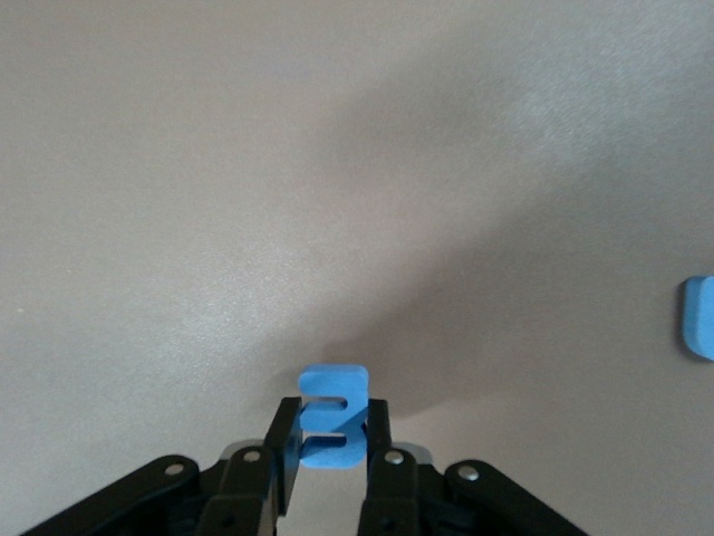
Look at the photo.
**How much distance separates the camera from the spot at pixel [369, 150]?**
Close to 16.6 centimeters.

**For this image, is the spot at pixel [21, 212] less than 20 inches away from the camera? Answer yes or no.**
yes

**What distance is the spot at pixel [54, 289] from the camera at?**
18.0 centimeters.

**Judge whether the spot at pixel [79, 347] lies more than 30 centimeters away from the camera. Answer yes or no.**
no

